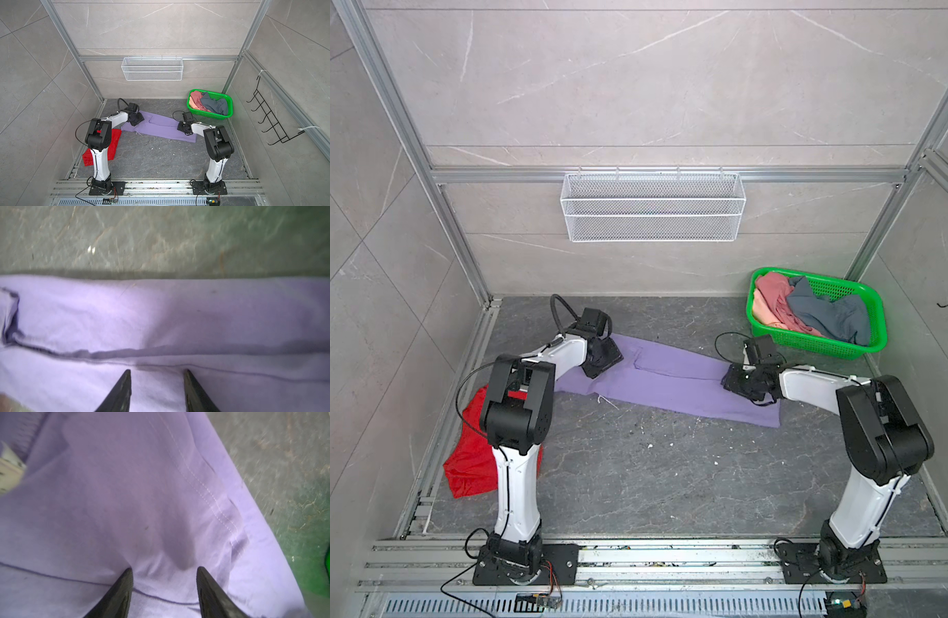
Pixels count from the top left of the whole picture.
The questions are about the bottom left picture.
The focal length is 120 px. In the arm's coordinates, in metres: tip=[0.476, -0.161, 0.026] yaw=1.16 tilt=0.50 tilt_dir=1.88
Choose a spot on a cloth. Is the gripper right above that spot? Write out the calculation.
Cloth: at (125, 492)
Where the gripper would land: (159, 567)
Offset right in the picture: about -0.026 m
Offset up in the picture: about 0.064 m
Picture right, in the arm's axes = (cos(yaw), sin(yaw)) = (cos(1.16), sin(1.16)) = (0.399, 0.917)
Picture up, in the arm's axes = (-sin(yaw), cos(yaw)) = (-0.917, 0.399)
Move = offset right * picture right + offset up * picture up = -0.026 * (0.399, 0.917) + 0.064 * (-0.917, 0.399) = (-0.069, 0.002) m
Target = tip + move = (0.476, -0.161) + (-0.069, 0.002) = (0.407, -0.159) m
Distance to move = sqrt((-0.069)^2 + 0.002^2) = 0.069 m
Lined up (within 0.02 m)? 0.069 >= 0.02, so no
